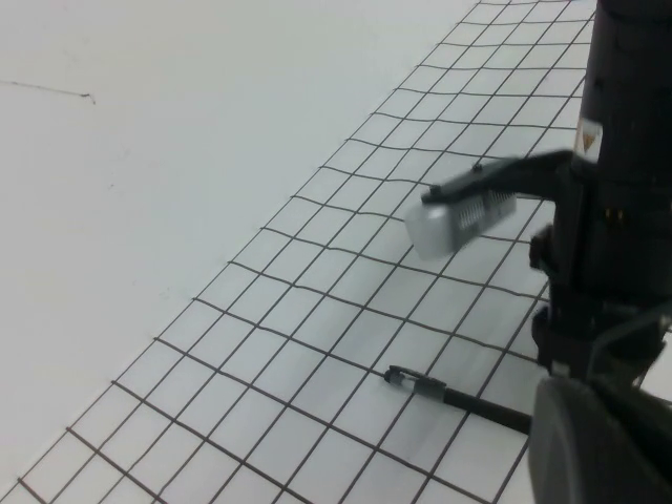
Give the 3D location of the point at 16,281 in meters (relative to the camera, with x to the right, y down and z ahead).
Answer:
(-0.260, 0.018, 0.528)

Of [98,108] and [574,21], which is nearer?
[98,108]

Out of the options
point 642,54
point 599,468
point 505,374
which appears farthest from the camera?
point 505,374

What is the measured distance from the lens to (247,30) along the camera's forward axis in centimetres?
63.9

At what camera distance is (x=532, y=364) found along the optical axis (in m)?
0.477

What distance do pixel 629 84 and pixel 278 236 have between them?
49.1 centimetres

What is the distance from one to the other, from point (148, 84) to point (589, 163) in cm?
41.4

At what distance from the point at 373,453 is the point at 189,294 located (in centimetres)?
29.5

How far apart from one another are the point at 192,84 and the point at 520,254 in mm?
344

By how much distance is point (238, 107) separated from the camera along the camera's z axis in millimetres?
658

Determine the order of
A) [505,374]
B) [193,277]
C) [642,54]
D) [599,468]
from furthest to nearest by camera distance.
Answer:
[193,277] > [505,374] > [642,54] > [599,468]

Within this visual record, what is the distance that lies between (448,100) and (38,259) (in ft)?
1.753

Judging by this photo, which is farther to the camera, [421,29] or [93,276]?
[421,29]

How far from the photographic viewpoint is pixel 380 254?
0.633m

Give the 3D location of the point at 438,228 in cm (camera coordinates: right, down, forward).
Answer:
(5.4, -1.6, 31.8)

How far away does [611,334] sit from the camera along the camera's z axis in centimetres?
30.9

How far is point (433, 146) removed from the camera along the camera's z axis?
75.4 centimetres

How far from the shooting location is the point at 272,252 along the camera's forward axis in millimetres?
695

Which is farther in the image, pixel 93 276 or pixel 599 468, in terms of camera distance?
pixel 93 276

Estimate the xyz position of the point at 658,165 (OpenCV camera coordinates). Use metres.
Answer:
(0.138, -0.040, 0.270)

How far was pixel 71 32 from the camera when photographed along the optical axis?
1.645 ft

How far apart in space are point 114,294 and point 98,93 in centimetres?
18.6

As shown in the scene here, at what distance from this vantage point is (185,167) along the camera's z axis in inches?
24.68
